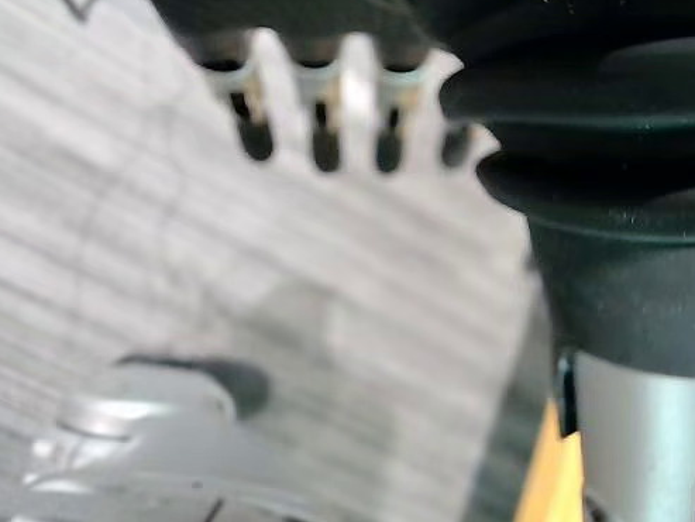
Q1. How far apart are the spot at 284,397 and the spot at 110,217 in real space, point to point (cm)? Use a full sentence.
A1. Going straight from the spot at 284,397 to the spot at 110,217 covers 32.0 cm.

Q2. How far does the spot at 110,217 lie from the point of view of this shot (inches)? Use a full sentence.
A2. Along the camera's viewing axis, the spot at 110,217 is 21.1 in out.

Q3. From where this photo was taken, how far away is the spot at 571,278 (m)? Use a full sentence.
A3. The z-distance from the camera to the spot at 571,278 is 0.076 m.

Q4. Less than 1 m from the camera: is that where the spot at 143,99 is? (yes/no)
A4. yes

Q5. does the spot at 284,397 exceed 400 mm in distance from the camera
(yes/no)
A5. yes

